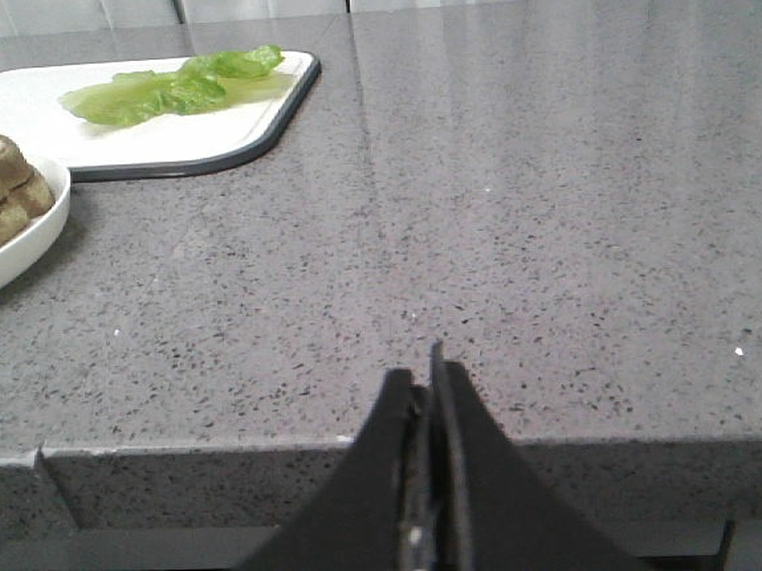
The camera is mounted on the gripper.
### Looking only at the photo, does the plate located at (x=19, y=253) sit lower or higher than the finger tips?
Higher

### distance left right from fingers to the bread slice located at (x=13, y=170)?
8.0 inches to the left

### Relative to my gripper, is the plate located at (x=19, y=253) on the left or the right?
Left

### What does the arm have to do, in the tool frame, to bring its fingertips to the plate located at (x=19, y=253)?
7.0 inches to the left / 1.5 inches down / 6.6 inches forward

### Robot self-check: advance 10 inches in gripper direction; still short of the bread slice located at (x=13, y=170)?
No

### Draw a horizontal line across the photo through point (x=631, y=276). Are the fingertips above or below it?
Below

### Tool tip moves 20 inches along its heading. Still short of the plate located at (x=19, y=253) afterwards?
No

